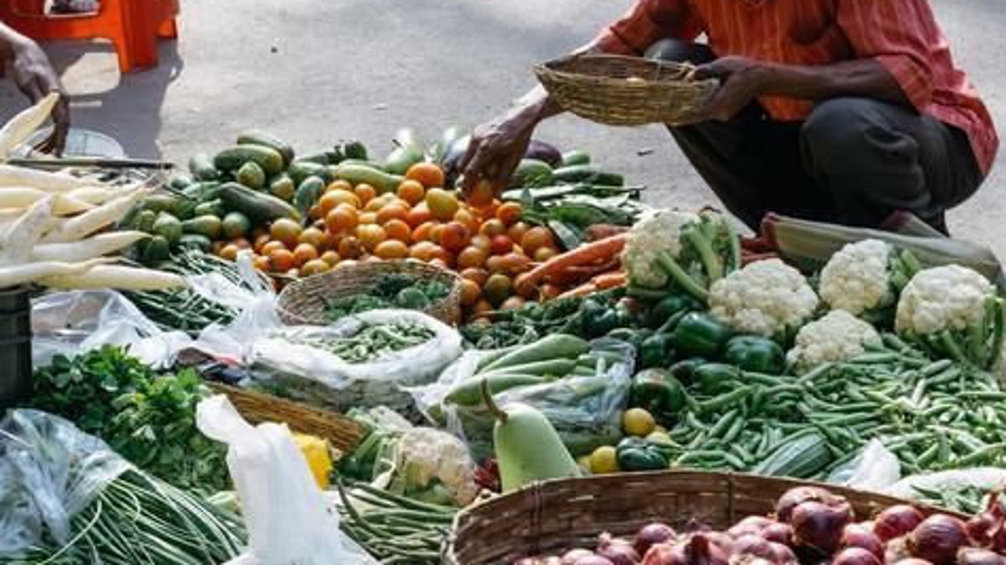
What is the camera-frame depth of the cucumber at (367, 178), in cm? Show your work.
Edge pixels: (331, 167), (397, 188)
Actual size parallel to the image plane ≈ 18.2 cm
Apparent size = sqrt((397 - 331)^2 + (188 - 167)^2) = 69 px
Focal length ≈ 2260 px
Depth = focal length * actual size / apparent size = 2260 * 18.2 / 69 = 596.1 cm
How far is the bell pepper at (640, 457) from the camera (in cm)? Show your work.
Edge pixels: (616, 455), (668, 455)
Actual size parallel to the image plane ≈ 10.2 cm
Apparent size = 668 - 616 = 52 px
Depth = focal length * actual size / apparent size = 2260 * 10.2 / 52 = 443.3 cm
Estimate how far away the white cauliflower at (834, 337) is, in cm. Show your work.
Edge pixels: (785, 360), (878, 331)
Actual size parallel to the image plane ≈ 20.4 cm
Apparent size = sqrt((878 - 785)^2 + (360 - 331)^2) = 97 px
Depth = focal length * actual size / apparent size = 2260 * 20.4 / 97 = 475.3 cm
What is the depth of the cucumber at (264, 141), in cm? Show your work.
Edge pixels: (239, 133), (295, 158)
Actual size parallel to the image plane ≈ 16.4 cm
Apparent size = sqrt((295 - 239)^2 + (158 - 133)^2) = 61 px
Depth = focal length * actual size / apparent size = 2260 * 16.4 / 61 = 607.6 cm
